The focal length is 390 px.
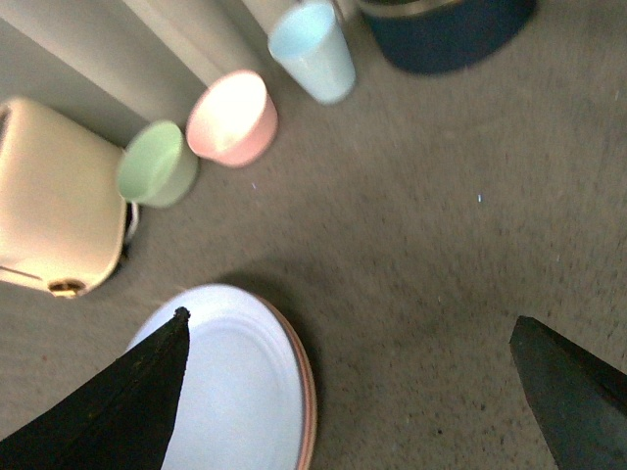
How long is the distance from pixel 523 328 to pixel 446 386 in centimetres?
20.8

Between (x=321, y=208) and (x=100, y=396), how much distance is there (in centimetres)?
33.7

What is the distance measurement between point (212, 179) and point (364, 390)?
321 mm

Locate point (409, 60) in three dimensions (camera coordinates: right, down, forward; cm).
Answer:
(9.6, -17.9, 38.7)

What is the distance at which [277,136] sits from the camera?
0.47 meters

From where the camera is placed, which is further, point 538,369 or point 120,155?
point 120,155

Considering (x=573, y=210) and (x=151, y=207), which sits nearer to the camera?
(x=573, y=210)

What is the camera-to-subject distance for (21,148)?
0.44 m

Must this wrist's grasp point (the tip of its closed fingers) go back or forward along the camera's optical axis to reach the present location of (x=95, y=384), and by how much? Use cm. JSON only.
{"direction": "back", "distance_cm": 2.9}

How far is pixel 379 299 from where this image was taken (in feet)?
1.07

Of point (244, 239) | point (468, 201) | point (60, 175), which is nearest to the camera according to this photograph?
point (468, 201)

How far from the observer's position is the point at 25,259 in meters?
0.43

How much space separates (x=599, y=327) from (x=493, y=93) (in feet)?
0.72

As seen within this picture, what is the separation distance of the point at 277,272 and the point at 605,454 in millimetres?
332

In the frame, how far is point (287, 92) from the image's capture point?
491 mm

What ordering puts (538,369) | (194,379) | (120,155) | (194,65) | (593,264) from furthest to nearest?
(120,155), (194,65), (194,379), (593,264), (538,369)

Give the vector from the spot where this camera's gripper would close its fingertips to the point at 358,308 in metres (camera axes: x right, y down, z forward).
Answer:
(0.030, 0.037, 0.233)

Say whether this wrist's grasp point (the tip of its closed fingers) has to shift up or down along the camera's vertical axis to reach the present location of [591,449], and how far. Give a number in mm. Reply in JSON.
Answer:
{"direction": "down", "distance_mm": 19}

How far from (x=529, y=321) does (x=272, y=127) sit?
1.337ft

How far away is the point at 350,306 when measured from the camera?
0.34 metres

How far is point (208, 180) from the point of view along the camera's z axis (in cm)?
50.0

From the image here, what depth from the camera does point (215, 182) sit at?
1.614ft

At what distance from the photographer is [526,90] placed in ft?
1.12

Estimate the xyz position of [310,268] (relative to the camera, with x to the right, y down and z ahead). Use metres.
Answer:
(-0.004, 0.028, 0.375)

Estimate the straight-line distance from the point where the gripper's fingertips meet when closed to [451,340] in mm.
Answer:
219

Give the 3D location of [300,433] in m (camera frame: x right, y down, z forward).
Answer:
(-0.010, 0.140, 0.280)

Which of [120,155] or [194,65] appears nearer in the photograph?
[194,65]
